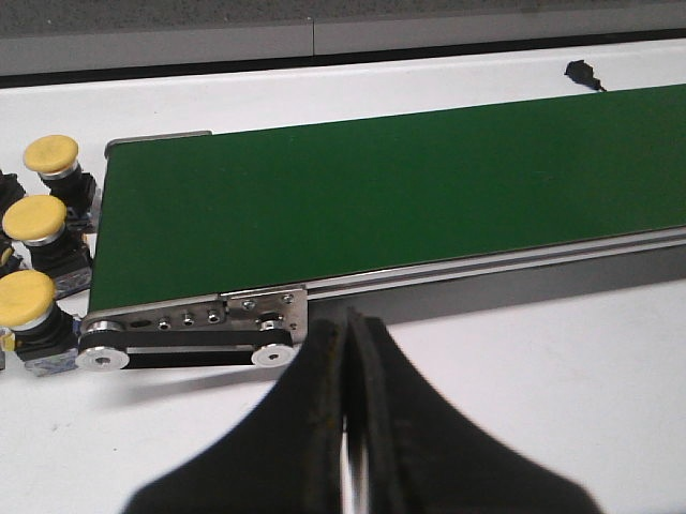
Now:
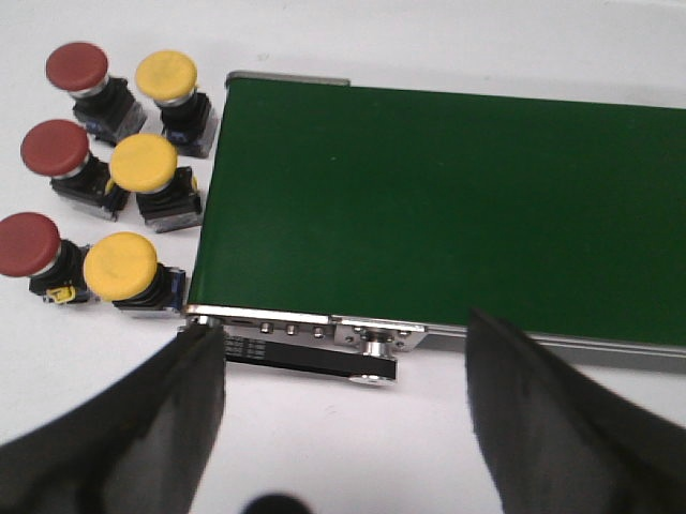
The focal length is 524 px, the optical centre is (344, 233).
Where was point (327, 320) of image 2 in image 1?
[217, 297]
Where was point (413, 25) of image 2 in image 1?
[265, 108]
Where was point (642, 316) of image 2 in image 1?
[473, 240]
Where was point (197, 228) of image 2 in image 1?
hidden
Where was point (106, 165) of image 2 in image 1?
[0, 240]
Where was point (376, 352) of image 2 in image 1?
[271, 328]
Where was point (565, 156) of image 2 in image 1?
[389, 150]
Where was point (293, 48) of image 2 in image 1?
hidden
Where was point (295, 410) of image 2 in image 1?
[211, 418]
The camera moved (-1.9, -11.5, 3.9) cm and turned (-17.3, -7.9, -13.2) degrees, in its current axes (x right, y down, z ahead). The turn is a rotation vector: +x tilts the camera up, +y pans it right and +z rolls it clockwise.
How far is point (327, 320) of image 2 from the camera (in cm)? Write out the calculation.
In image 1: (217, 297)
Lens distortion: small
Without the rotation = (217, 297) rotated by (17.3, 7.9, 13.2) degrees = (297, 117)
Disparity in y = 117 - 320 = -203 px
Pixels from centre = 117 - 233 = -116 px
Depth = (focal length × move down - pixels from centre × move ahead) / disparity = (524 × (-11.5) - (-116) × 3.9) / (-203) = (-6026 - (-452.4)) / (-203) = -5573.6 / (-203) = 27.5 cm
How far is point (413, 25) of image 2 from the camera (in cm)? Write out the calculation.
In image 1: (265, 108)
Lens distortion: small
Without the rotation = (265, 108) rotated by (17.3, 7.9, 13.2) degrees = (386, -84)
Disparity in y = -84 - 25 = -109 px
Pixels from centre = -84 - 233 = -317 px
Depth = (focal length × move down - pixels from centre × move ahead) / disparity = (524 × (-11.5) - (-317) × 3.9) / (-109) = (-6026 - (-1236.3)) / (-109) = -4789.7 / (-109) = 43.9 cm
